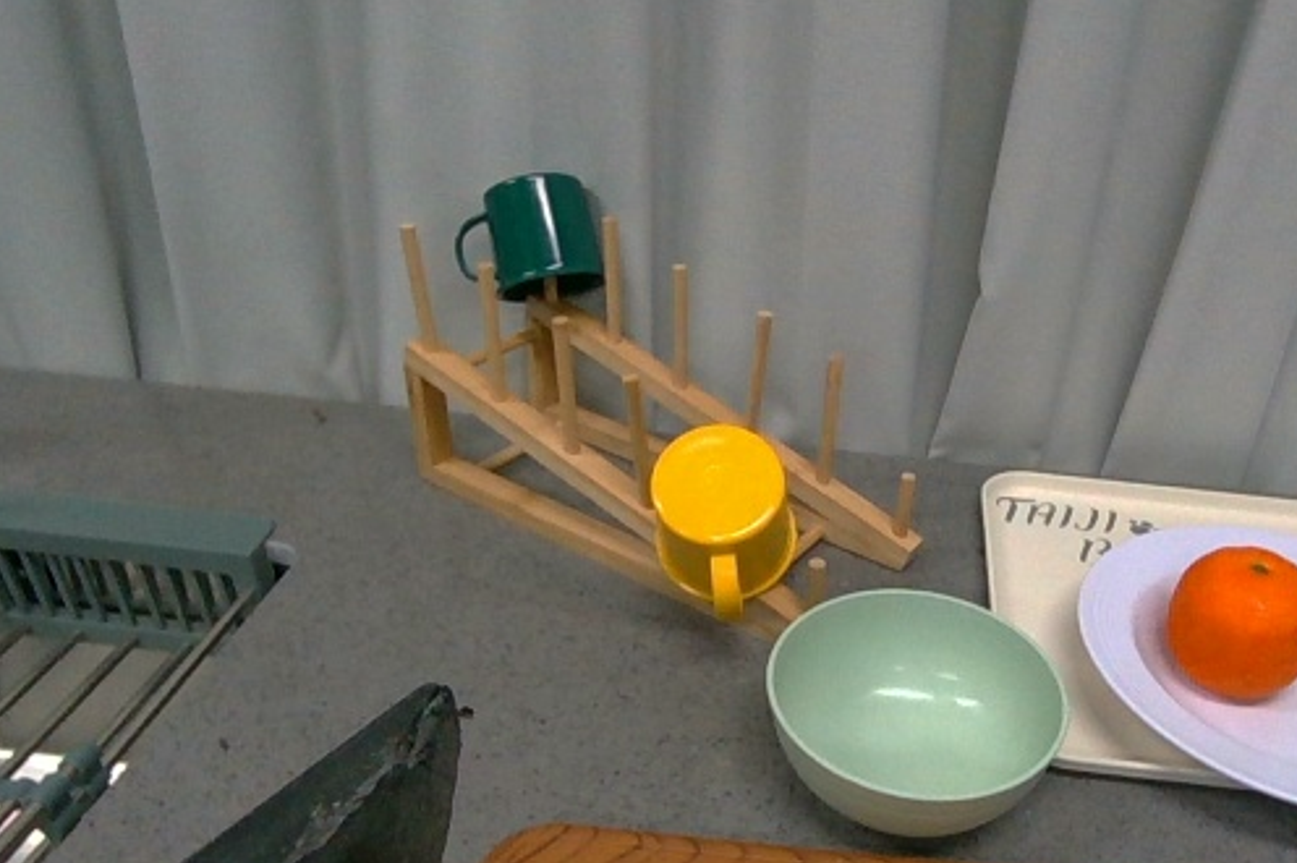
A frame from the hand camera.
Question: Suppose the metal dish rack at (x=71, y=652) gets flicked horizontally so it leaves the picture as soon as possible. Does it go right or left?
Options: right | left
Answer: left

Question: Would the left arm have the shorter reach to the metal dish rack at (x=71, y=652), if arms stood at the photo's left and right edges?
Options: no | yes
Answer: yes

